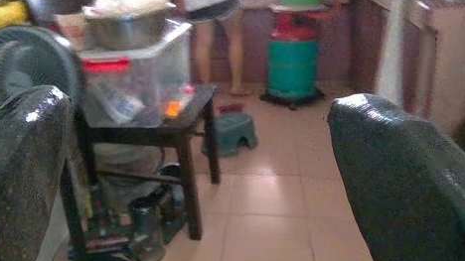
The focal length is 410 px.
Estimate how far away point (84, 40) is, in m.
1.223
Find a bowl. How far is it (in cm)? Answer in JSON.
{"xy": [126, 31], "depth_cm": 112.4}
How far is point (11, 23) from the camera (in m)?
1.121
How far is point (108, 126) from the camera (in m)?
1.195
